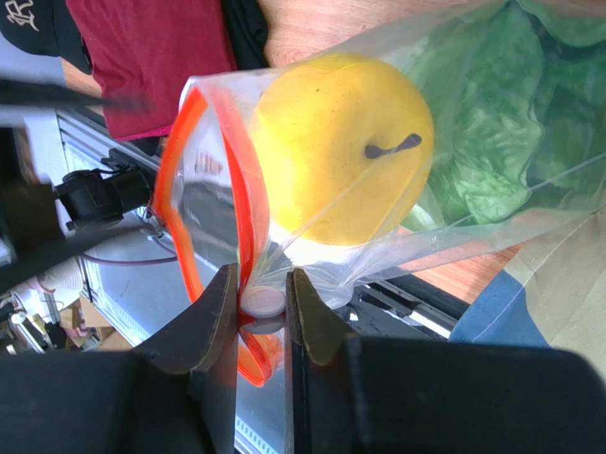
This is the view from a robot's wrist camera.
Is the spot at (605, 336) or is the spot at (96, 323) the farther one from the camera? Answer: In this photo, of the spot at (605, 336) and the spot at (96, 323), the more distant one is the spot at (96, 323).
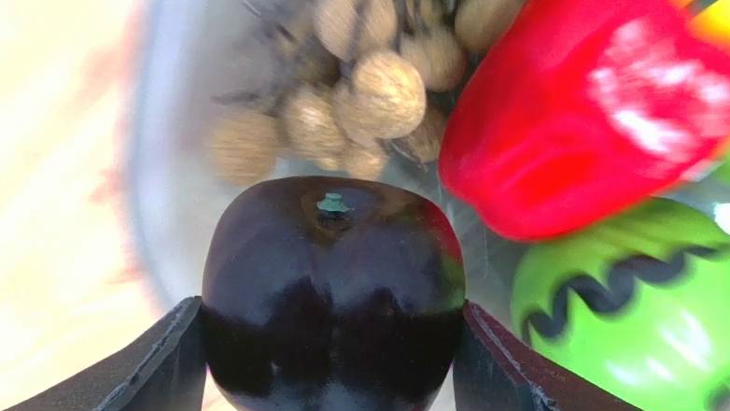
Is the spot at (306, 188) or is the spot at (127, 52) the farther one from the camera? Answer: In this photo, of the spot at (306, 188) and the spot at (127, 52), the more distant one is the spot at (127, 52).
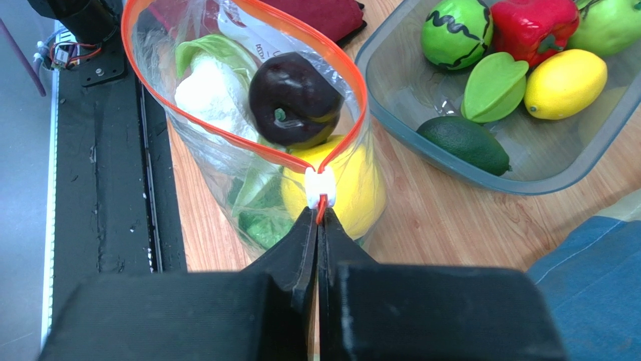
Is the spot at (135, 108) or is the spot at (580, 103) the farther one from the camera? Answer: In this photo, of the spot at (135, 108) and the spot at (580, 103), the more distant one is the spot at (135, 108).
